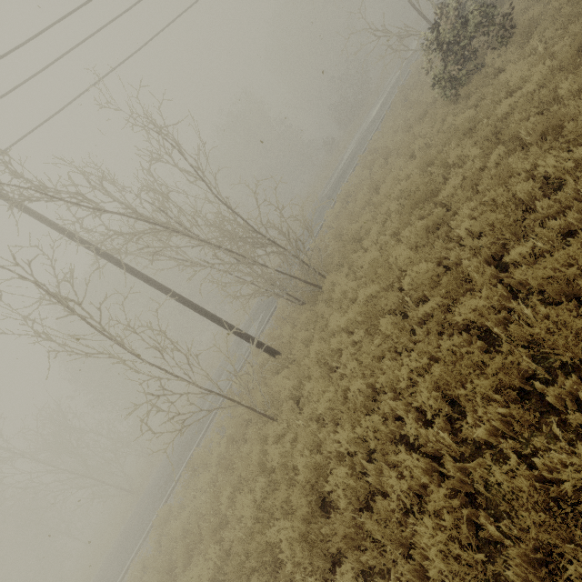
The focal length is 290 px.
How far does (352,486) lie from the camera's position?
4.78 metres

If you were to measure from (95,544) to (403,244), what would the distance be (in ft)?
112

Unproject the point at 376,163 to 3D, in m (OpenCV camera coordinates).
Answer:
(4.08, -6.06, 13.80)

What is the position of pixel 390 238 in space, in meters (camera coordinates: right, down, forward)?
(2.96, -1.55, 8.65)

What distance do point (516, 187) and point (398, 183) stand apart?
5.56m

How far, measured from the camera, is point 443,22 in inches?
373

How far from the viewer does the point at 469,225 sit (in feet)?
19.5

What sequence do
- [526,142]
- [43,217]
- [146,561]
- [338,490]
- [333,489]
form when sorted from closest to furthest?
1. [338,490]
2. [333,489]
3. [526,142]
4. [43,217]
5. [146,561]

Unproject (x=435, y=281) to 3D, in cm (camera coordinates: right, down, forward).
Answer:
(291, -19, 588)

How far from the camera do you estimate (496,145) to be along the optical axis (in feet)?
21.5

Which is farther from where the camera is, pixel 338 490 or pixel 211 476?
pixel 211 476

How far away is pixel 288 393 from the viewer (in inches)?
353

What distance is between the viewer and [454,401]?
14.4 ft

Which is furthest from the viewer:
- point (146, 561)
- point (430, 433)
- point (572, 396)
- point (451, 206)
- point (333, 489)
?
point (146, 561)

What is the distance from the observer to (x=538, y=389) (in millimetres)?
3439

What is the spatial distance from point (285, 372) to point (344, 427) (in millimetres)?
4123

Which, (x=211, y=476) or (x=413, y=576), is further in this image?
(x=211, y=476)

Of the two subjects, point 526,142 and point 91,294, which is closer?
point 526,142

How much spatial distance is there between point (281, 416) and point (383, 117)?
22.0 metres

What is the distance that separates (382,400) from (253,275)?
7.19 m

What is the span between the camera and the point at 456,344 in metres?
4.57
